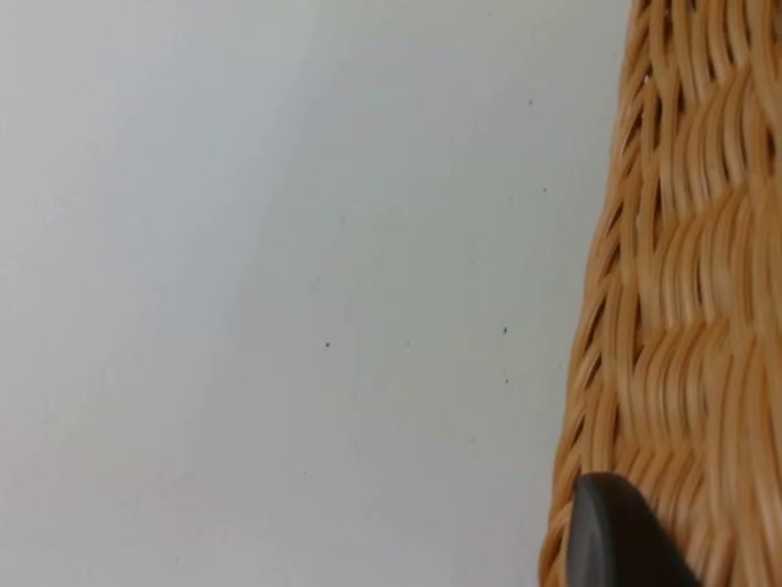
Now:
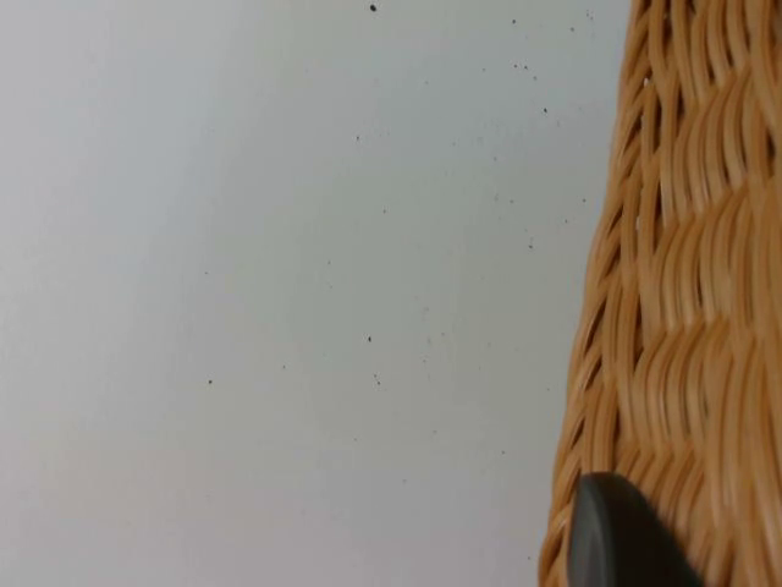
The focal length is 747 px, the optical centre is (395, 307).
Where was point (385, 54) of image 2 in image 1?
[566, 20]
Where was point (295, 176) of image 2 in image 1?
[447, 136]
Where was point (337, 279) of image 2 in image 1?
[475, 259]
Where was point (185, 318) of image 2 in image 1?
[306, 270]
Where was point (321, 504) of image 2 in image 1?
[419, 508]
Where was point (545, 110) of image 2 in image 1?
hidden
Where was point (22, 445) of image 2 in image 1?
[109, 377]
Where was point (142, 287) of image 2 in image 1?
[266, 227]
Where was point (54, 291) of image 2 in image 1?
[172, 212]
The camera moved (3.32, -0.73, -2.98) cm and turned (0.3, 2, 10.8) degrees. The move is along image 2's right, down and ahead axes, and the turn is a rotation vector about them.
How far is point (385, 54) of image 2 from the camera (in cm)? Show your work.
Match in image 1: (566, 20)
Lens distortion: small
Corrected for the turn = (566, 20) rotated by (-0.3, -2, -10.8) degrees = (483, 2)
Parallax in x = 483 - 385 = 98 px
Pixels from centre = 483 - 395 = 88 px
Depth = (focal length * move right - pixels from centre * move ahead) / parallax = (747 * 3.32 - 88 * (-2.98)) / 98 = (2480.04 - (-262.24)) / 98 = 2742.28 / 98 = 28.0 cm
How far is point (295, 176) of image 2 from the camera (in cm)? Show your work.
Match in image 1: (447, 136)
Lens distortion: small
Corrected for the turn = (447, 136) rotated by (-0.3, -2, -10.8) degrees = (388, 136)
Parallax in x = 388 - 295 = 93 px
Pixels from centre = 388 - 395 = -7 px
Depth = (focal length * move right - pixels from centre * move ahead) / parallax = (747 * 3.32 - (-7) * (-2.98)) / 93 = (2480.04 - 20.86) / 93 = 2459.18 / 93 = 26.4 cm
